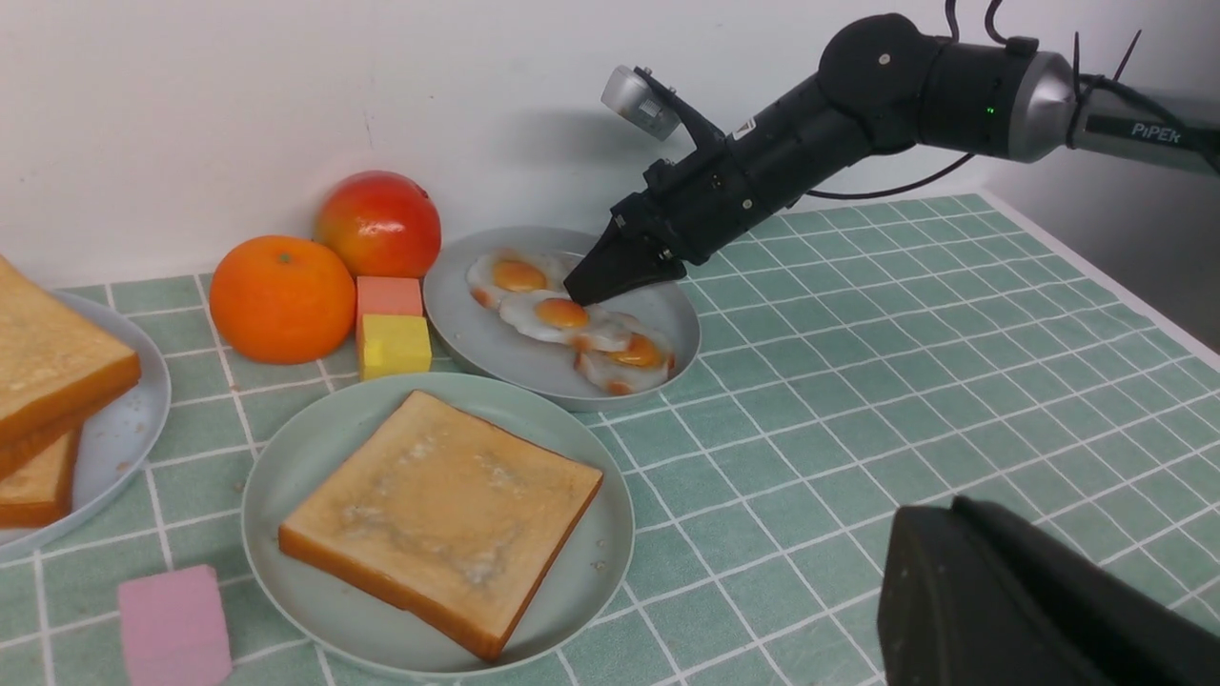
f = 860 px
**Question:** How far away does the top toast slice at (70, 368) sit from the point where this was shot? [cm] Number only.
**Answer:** 40.0

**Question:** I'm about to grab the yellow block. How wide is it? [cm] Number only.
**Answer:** 3.8

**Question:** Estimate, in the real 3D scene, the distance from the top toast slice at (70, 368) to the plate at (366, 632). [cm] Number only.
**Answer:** 18.6

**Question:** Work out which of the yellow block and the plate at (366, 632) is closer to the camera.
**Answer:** plate

